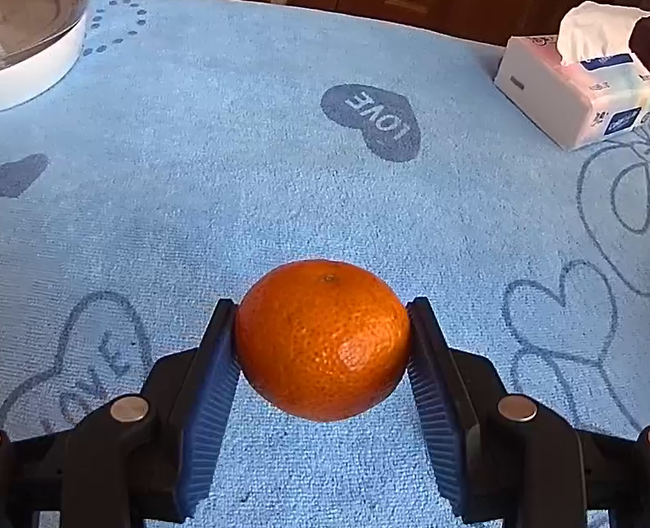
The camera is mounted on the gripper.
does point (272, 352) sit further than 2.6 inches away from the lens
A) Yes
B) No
A

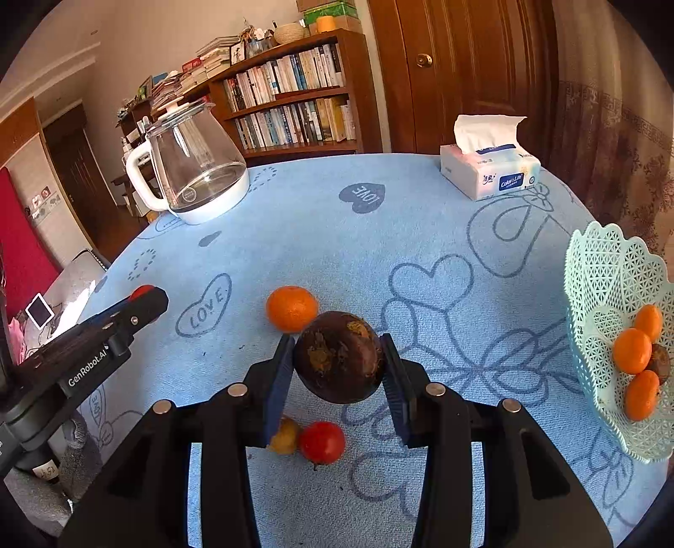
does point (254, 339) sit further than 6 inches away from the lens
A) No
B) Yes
B

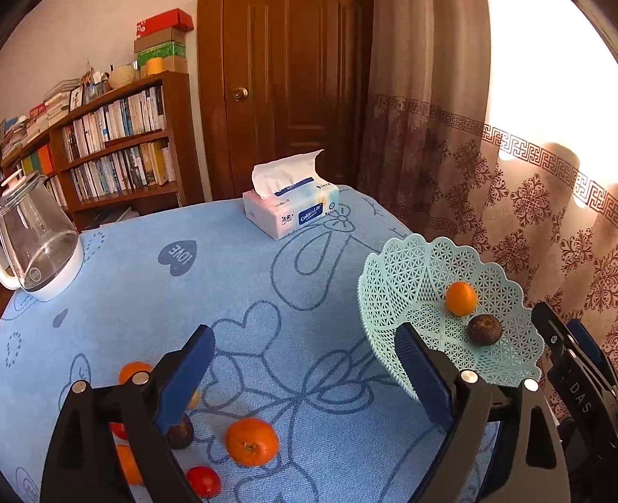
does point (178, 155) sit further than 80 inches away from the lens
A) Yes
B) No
B

